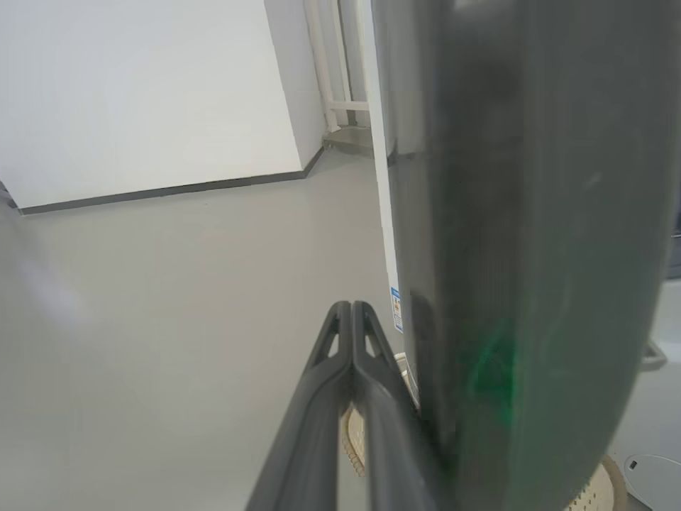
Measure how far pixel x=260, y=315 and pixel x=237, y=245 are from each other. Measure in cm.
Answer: 39.3cm.
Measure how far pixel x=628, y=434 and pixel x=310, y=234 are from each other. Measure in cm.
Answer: 90.2cm.
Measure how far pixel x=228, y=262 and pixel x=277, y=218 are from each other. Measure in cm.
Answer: 28.8cm.
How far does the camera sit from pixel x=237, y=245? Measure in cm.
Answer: 113.1cm.
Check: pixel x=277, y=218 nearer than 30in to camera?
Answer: No.
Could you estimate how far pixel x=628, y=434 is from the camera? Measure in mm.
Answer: 348mm.
